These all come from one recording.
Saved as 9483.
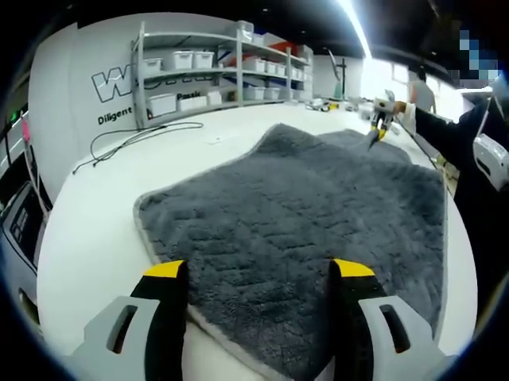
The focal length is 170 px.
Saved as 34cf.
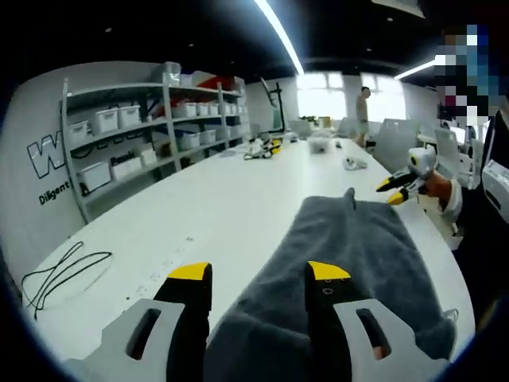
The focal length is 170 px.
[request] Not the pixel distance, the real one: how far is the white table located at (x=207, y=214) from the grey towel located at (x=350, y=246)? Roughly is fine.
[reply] About 37 centimeters apart.
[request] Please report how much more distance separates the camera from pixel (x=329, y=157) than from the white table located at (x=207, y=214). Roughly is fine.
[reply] The gap is 43 centimeters.
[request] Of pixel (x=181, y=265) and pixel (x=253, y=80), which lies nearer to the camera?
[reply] Pixel (x=181, y=265).
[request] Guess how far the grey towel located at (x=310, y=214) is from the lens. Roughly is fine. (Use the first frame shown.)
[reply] Somewhere near 17 centimeters.
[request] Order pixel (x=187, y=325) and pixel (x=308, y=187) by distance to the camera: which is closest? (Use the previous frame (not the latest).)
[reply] Pixel (x=187, y=325) is nearer.
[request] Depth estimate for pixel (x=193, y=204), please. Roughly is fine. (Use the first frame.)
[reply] 18 centimeters.
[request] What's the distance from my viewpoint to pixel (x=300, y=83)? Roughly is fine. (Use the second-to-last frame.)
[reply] Estimated at 406 centimeters.
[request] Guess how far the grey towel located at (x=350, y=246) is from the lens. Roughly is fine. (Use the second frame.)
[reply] Approximately 26 centimeters.
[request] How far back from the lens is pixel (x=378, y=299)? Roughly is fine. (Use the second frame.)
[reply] Approximately 15 centimeters.
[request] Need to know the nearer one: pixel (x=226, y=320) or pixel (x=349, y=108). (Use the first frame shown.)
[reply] That would be pixel (x=226, y=320).
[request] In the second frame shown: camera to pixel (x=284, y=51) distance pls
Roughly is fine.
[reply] The camera is 307 centimeters from pixel (x=284, y=51).
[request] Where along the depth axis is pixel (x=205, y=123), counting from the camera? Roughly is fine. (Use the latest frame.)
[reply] 368 centimeters or so.
